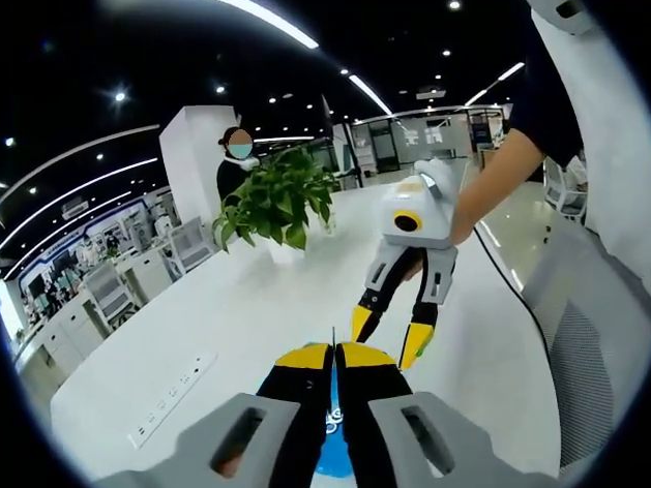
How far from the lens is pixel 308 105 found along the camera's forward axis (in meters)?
4.23

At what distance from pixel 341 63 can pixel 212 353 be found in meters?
4.10

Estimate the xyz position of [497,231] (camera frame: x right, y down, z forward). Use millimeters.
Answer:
(2095, -162, 2067)

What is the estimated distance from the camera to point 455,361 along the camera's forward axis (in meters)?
0.23

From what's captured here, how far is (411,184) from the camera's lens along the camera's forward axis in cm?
18.9

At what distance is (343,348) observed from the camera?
4.00 inches

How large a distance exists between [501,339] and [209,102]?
13.785 feet

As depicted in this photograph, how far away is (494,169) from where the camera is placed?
0.681 ft

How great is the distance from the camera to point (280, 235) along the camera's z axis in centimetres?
57.8

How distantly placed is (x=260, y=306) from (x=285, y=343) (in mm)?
164

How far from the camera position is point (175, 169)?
279.9 centimetres

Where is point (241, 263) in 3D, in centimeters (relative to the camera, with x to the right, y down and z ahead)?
(-33.2, 7.5, 82.1)

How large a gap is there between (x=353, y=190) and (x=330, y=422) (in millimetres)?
1632

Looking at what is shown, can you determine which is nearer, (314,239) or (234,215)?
(234,215)

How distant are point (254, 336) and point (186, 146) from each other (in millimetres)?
3291

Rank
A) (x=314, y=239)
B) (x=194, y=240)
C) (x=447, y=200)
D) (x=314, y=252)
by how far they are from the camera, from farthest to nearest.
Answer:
(x=194, y=240), (x=314, y=239), (x=314, y=252), (x=447, y=200)

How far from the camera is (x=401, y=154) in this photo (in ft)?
17.07

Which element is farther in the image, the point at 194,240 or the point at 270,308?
the point at 194,240

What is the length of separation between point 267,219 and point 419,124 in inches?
227.22

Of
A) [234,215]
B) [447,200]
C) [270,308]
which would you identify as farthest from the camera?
[234,215]

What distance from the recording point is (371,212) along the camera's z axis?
1.00m

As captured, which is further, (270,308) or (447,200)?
(270,308)

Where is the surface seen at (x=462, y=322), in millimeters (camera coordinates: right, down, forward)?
(222, 128, 290)
